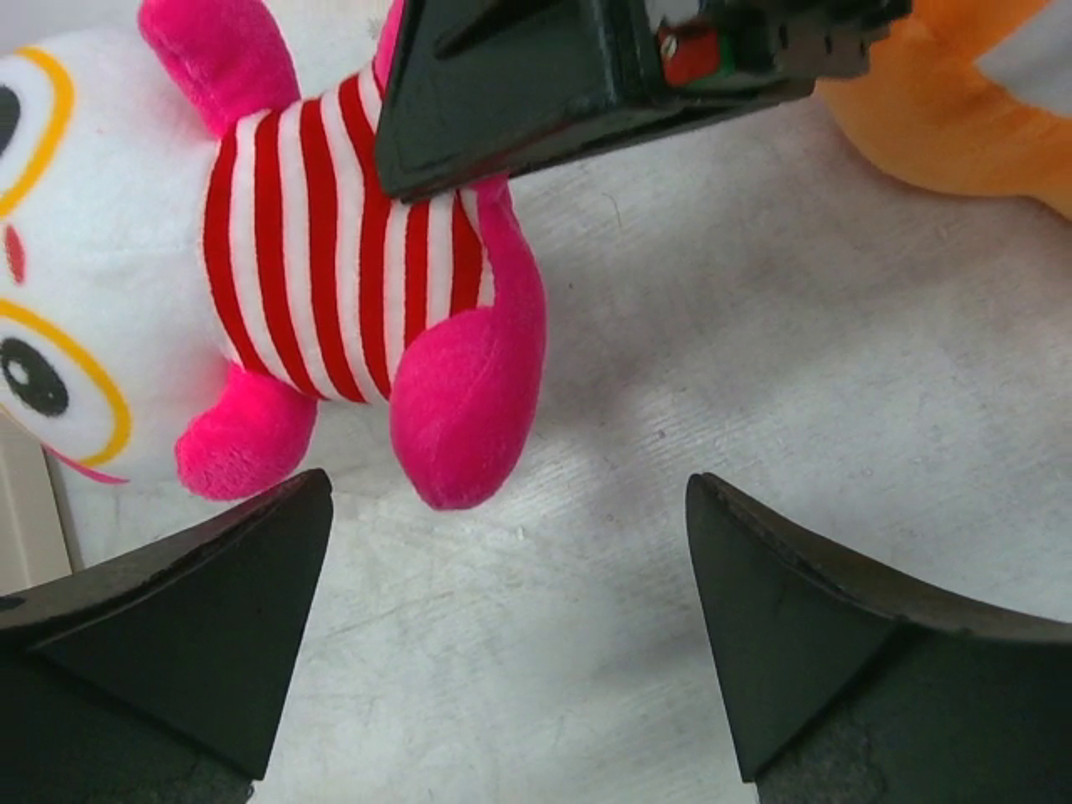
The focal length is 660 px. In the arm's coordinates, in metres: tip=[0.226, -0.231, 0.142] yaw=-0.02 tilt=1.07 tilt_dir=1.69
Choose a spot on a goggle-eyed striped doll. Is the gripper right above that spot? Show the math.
Goggle-eyed striped doll: at (213, 272)
Spot straight below the gripper: (510, 485)
Offset right in the picture: about -0.069 m
Offset up in the picture: about 0.050 m
Picture right, in the arm's axes = (cos(yaw), sin(yaw)) = (cos(-0.02), sin(-0.02)) = (1.000, -0.020)
Picture up, in the arm's axes = (-sin(yaw), cos(yaw)) = (0.020, 1.000)
Move = offset right * picture right + offset up * picture up = -0.069 * (1.000, -0.020) + 0.050 * (0.020, 1.000) = (-0.068, 0.051) m
Target = tip + move = (0.226, -0.231) + (-0.068, 0.051) = (0.158, -0.180) m
Distance to move = sqrt((-0.068)^2 + 0.051^2) = 0.085 m
Lined up (within 0.02 m)? 0.085 >= 0.02, so no
